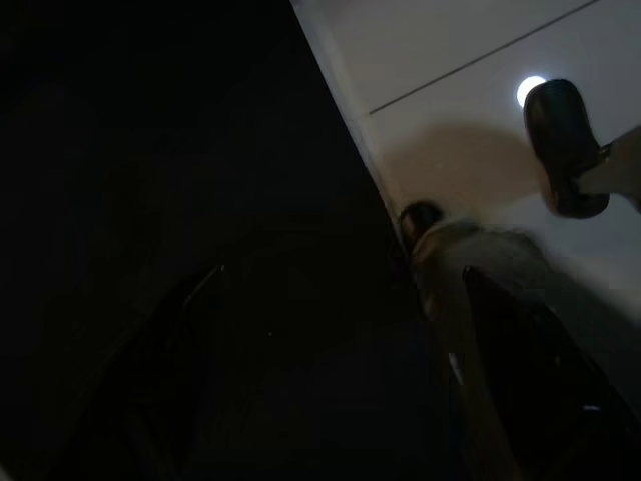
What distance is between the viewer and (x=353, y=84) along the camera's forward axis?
0.542 m

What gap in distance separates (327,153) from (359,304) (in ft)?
0.717

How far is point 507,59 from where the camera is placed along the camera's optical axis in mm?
524

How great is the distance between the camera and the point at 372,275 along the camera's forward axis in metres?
0.587

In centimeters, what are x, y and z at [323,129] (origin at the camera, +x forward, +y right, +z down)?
(55.2, -0.2, -14.8)

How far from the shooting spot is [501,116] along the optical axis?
539 mm

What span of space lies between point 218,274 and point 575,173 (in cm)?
55.0

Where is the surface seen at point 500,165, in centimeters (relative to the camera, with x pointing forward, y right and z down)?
(55.1, 23.7, -10.0)

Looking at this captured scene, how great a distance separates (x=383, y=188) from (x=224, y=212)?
0.223 m

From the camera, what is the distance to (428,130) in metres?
0.550

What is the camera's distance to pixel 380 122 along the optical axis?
0.551m

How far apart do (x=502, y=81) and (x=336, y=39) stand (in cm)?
22.4

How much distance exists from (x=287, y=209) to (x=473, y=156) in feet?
0.862

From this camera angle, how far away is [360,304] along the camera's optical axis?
23.35 inches

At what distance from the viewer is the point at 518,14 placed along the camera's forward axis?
51.1cm

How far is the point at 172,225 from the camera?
1.889 feet

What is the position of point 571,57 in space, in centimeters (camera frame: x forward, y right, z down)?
(51.6, 31.4, -23.1)

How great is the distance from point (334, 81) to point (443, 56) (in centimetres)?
14.5
